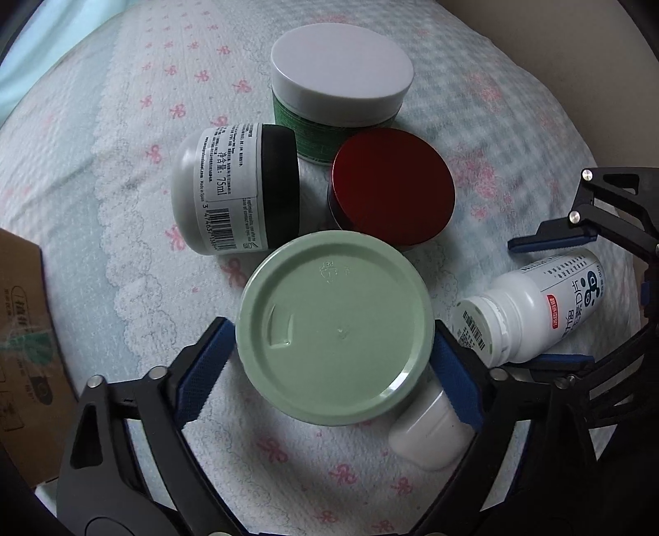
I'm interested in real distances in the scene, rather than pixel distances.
Compute the norm of the vector from the point at column 352, row 155 to the point at column 181, row 88. No need to be exact.
Answer: 15cm
In three-dimensional space, how far apart are the point at column 276, row 220 and the point at column 228, row 355? No need to be exact.
Answer: 6cm
what is distance of the point at column 314, row 337 to the camera
No need to be exact.
Answer: 8cm
